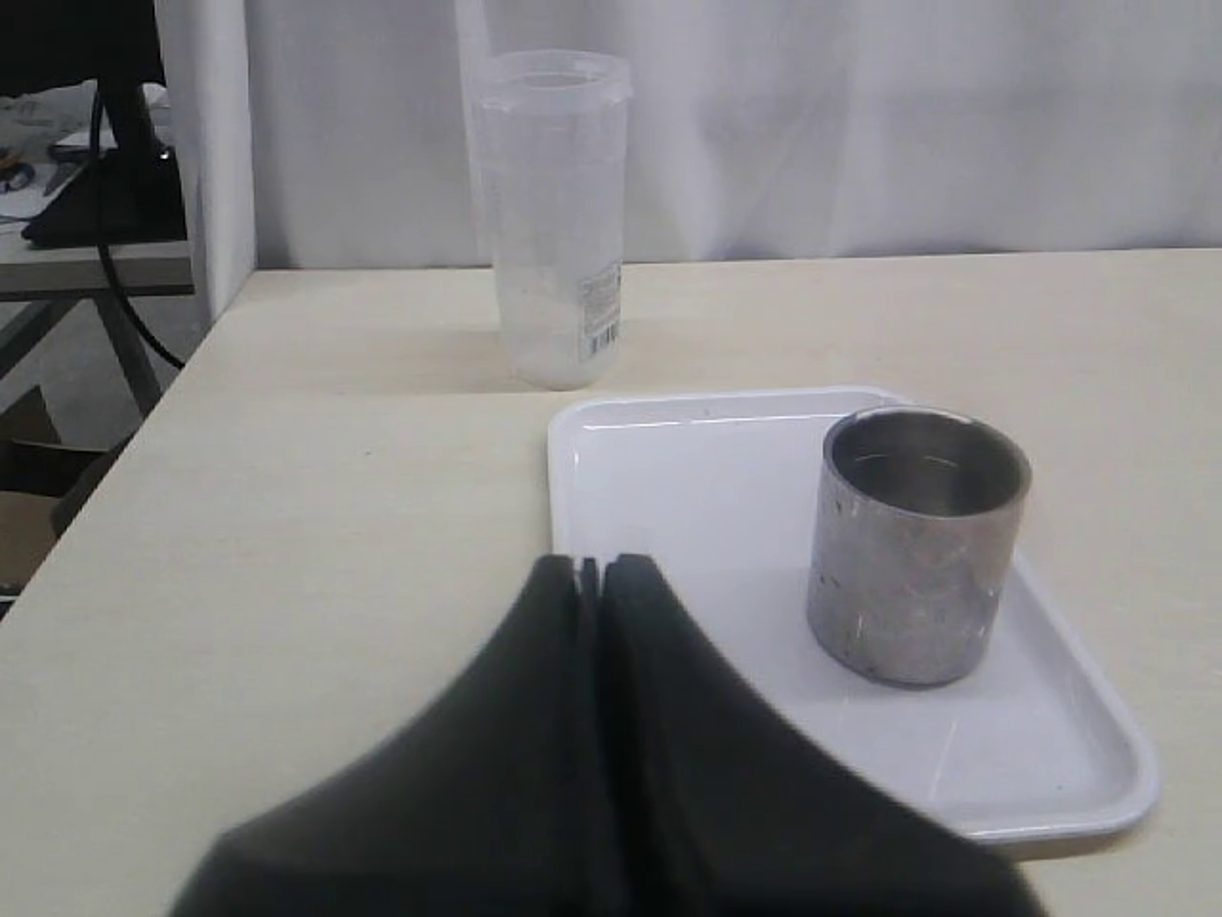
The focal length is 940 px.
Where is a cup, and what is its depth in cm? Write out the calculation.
Position in the image: (917, 545)
Endpoints: (902, 684), (932, 409)
Size in pixels = sqrt((932 - 902)^2 + (684 - 409)^2) = 277 px
Actual size ≈ 10.3 cm
Depth = focal length * actual size / size in pixels = 940 * 10.3 / 277 = 35.0 cm
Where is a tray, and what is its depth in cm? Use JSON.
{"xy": [669, 480], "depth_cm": 45.7}
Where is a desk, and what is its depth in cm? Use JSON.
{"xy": [88, 262], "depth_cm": 71.7}
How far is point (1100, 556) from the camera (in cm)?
40.7
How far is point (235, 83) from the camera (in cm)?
58.2
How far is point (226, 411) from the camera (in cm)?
51.9
